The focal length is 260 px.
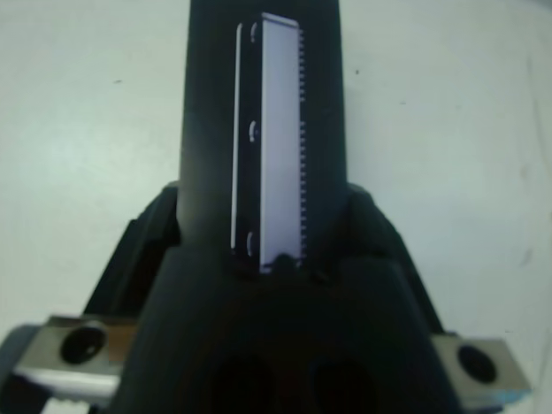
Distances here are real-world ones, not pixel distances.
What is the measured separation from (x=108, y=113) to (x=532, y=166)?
0.27m

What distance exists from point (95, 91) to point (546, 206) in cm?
28.6

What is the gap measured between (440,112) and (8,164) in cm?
24.4

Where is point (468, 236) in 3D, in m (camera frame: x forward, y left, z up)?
(0.164, -0.118, -0.018)

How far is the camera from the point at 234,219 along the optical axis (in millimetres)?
84

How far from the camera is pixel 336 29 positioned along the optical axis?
0.334 ft

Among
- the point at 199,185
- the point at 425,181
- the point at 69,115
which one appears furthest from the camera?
the point at 425,181

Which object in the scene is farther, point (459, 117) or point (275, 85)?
point (459, 117)

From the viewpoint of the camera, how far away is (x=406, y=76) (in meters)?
0.17

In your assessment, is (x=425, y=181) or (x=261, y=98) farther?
(x=425, y=181)

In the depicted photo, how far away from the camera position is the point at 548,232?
0.17 meters

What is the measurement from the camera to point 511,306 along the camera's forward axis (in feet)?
0.55

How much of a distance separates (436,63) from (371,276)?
0.17 metres

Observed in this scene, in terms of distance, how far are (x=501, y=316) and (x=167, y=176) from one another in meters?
0.22

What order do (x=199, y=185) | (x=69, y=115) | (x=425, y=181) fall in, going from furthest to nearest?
(x=425, y=181) → (x=69, y=115) → (x=199, y=185)

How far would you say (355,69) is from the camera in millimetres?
159

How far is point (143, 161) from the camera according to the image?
135mm

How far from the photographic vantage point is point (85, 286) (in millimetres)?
124

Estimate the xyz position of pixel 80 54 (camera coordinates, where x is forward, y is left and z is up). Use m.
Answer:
(0.132, 0.103, 0.081)

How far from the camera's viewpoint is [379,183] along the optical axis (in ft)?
0.51

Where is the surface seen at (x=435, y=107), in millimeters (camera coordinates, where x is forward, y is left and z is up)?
(167, -100, 62)

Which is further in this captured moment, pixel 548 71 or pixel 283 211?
pixel 548 71

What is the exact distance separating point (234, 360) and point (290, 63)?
0.10 m
